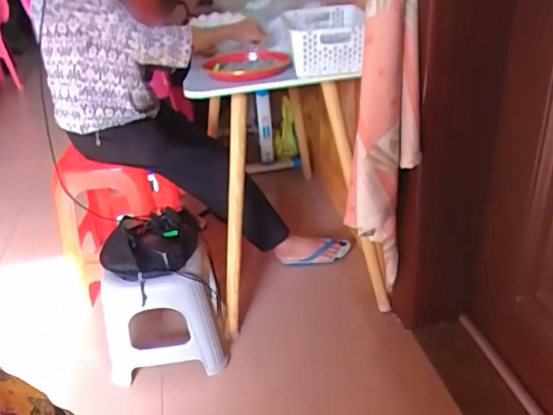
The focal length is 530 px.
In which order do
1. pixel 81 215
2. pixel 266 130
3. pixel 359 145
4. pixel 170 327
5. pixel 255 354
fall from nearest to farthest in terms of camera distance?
pixel 359 145, pixel 170 327, pixel 81 215, pixel 255 354, pixel 266 130

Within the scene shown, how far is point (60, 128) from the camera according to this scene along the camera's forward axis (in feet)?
4.672

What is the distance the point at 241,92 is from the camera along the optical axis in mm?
1210

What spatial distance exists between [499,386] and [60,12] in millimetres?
1500

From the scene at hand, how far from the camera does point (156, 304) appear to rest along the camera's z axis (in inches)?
50.94

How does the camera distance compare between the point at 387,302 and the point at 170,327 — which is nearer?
the point at 170,327

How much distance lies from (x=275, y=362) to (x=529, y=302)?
2.640 feet

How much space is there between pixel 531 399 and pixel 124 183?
122.1 cm

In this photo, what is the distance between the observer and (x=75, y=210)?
1.542 meters

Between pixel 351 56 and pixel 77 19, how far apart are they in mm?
669

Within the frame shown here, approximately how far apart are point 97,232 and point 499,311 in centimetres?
130.4

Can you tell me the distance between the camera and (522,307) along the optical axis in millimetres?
1292

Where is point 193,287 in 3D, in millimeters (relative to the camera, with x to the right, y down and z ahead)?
(-205, 198, 1295)

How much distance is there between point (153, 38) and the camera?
1213mm

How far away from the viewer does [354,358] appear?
162.6 centimetres

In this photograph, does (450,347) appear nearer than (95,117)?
No

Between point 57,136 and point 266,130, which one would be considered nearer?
point 57,136

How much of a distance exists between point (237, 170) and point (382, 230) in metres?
0.402

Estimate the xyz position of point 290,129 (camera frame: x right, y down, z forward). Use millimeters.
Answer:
(61, -345, 2332)

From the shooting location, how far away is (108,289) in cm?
132.7

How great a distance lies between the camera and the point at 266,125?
2.295 metres

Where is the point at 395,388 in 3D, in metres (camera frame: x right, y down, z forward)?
(0.341, 0.522, 1.528)

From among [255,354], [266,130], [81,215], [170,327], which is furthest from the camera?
[266,130]
